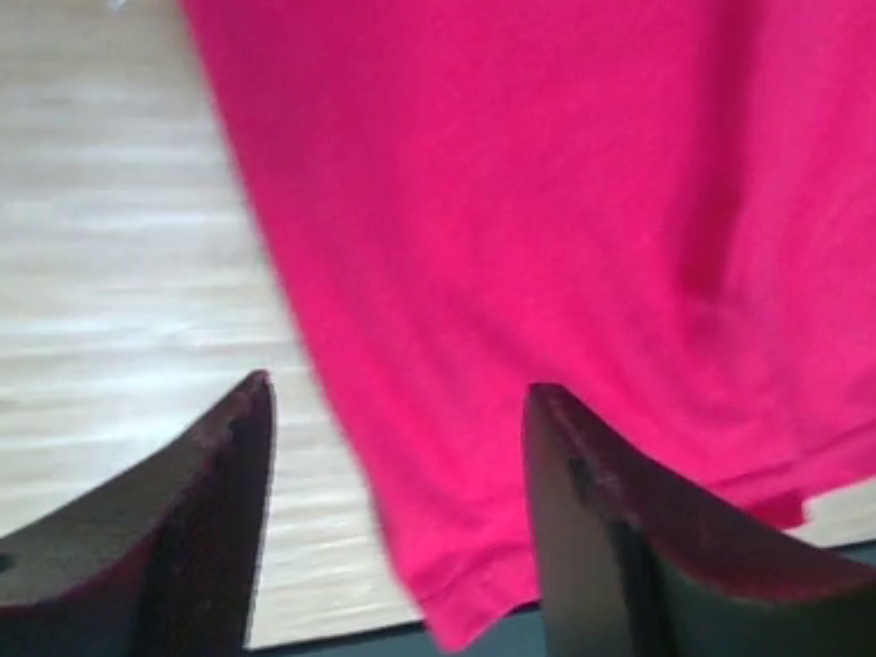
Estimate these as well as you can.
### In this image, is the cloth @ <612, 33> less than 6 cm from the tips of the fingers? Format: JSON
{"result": false}

